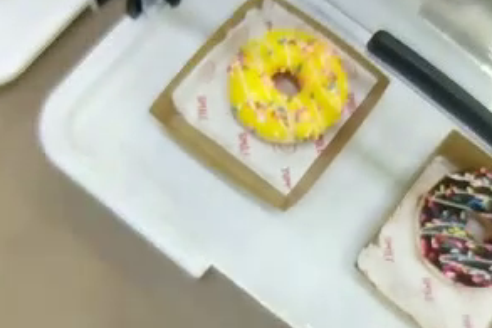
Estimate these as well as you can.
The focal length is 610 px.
one word, left or right: which side of the yellow donut @ <284, 59> is the chocolate donut @ <476, 232> on in the picture?

right

Is the yellow donut @ <284, 59> thinner than 6 inches across? (Y/N)

Y

To drag the yellow donut @ <284, 59> across to the chocolate donut @ <476, 232>, does it go up or down in the image?

down

